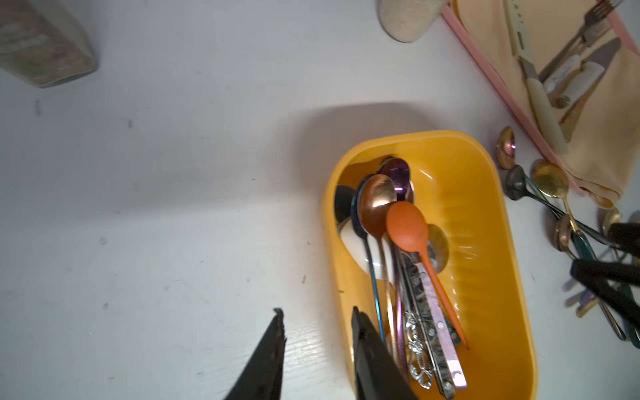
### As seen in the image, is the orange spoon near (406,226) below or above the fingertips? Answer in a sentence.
In the image, the orange spoon near (406,226) is above the fingertips.

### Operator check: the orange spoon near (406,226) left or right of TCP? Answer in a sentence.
The answer is right.

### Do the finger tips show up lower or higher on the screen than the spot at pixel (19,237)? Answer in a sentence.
In the shot, the finger tips appear lower than the spot at pixel (19,237).

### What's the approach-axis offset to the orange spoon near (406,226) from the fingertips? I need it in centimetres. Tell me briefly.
10.9 centimetres.

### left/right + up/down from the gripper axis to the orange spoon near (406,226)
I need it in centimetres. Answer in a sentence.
It's 8.1 centimetres to the right and 2.8 centimetres down.

